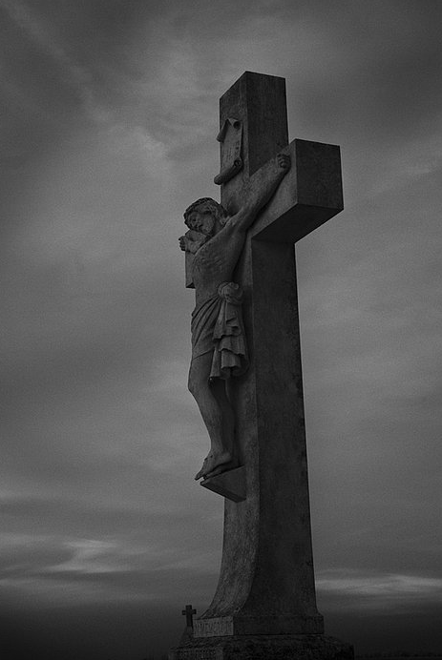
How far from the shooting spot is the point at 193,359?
8.26 m

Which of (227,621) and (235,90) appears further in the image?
(235,90)

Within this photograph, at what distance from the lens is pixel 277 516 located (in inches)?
292

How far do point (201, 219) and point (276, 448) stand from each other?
7.67ft

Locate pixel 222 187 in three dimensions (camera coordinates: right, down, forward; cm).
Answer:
(2, -135, 916)

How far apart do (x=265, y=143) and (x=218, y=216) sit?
33.1 inches

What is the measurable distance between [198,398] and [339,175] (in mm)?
2180

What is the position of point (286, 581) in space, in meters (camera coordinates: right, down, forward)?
(0.49, 1.87, 7.25)

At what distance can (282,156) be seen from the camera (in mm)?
7897

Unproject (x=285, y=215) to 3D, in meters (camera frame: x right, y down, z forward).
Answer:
(0.53, -0.93, 7.85)

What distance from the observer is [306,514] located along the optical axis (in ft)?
24.6

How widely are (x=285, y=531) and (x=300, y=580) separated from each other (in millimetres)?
370

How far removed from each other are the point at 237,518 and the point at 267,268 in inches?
82.4

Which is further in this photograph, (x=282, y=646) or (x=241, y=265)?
(x=241, y=265)

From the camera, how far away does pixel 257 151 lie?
8.83 meters

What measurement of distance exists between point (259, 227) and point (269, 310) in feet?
2.40

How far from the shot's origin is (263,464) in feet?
24.7

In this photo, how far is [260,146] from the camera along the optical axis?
29.1ft

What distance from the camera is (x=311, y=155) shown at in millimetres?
7789

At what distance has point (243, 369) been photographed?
7.88 metres

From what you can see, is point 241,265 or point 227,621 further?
point 241,265
